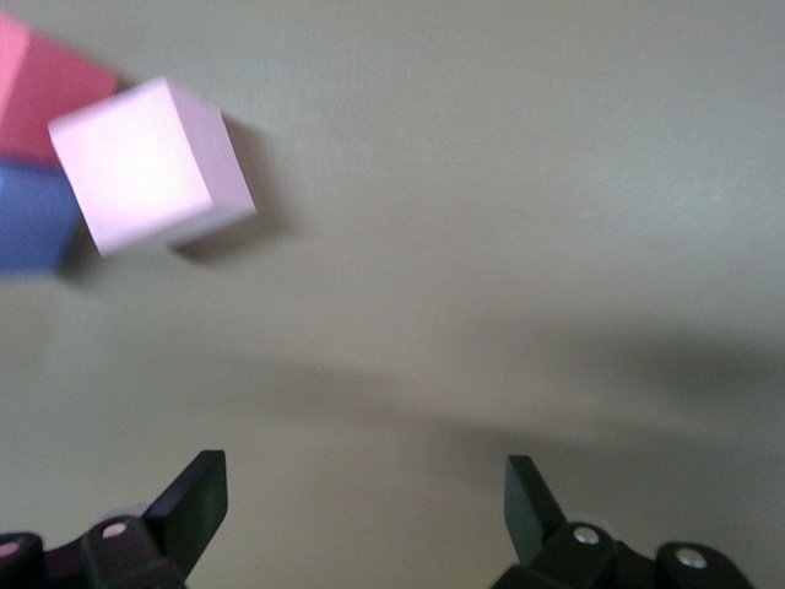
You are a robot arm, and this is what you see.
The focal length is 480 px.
Prompt: Would the claim 'the blue-purple block at x=30, y=215 sits to the left of the pale pink block at x=150, y=165 from the camera's view' be accurate?
Response: yes

Prompt: In top-left-origin pixel coordinates, is the y of the blue-purple block at x=30, y=215 minus the y of the red block at x=50, y=79 negative or positive?
Response: positive

Prompt: Starting at the pale pink block at x=150, y=165 in the picture, which horizontal direction leads toward the blue-purple block at x=30, y=215, right or left?
Response: left

